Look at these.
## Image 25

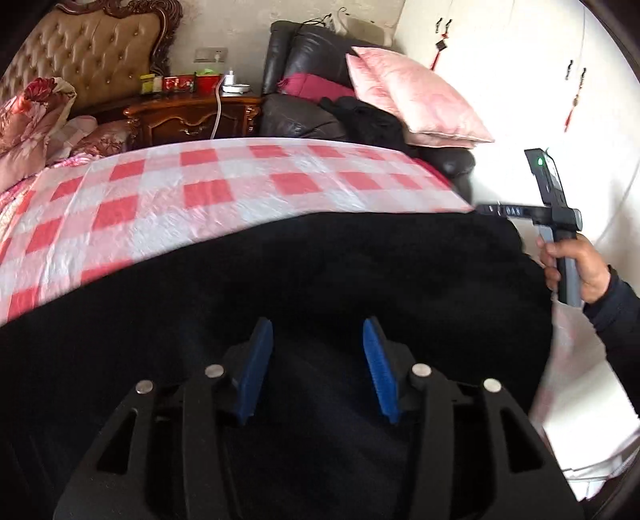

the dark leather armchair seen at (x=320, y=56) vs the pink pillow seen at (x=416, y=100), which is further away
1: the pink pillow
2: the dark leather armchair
2
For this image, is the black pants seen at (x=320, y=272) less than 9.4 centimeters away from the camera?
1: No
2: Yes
1
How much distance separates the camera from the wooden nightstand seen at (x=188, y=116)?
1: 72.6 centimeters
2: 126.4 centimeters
1
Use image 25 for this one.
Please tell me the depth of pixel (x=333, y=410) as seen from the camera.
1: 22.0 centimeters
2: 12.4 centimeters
2
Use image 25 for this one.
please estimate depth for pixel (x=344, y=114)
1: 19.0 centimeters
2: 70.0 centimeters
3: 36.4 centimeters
2
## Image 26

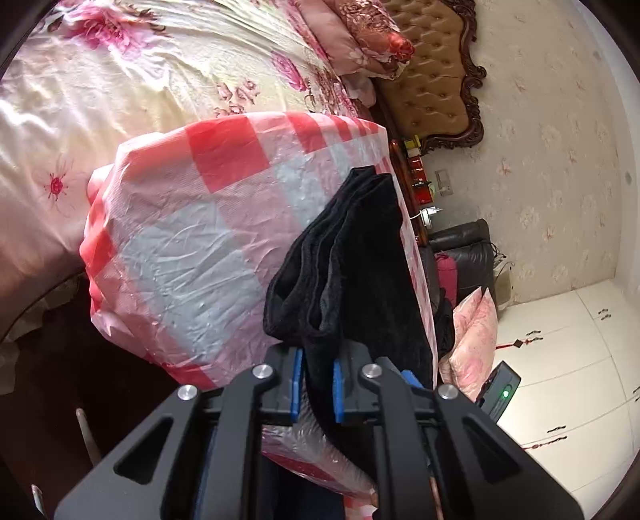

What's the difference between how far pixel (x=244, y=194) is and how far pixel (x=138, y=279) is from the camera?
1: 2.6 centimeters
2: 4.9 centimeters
2
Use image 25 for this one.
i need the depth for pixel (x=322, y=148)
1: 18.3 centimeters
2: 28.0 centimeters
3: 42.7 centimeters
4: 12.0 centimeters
3
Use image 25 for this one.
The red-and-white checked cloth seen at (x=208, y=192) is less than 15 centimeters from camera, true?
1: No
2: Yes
1
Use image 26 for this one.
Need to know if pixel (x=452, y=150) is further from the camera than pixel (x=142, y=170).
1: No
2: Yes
2
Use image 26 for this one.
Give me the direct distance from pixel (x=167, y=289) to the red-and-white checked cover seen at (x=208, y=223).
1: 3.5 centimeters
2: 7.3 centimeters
1
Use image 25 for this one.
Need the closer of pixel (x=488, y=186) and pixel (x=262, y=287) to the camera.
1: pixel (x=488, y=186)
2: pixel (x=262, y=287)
2
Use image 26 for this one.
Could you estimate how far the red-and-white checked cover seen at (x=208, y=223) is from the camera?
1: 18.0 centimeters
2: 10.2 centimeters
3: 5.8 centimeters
2
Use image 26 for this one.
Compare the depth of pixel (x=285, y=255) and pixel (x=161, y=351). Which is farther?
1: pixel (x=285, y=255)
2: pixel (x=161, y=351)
1
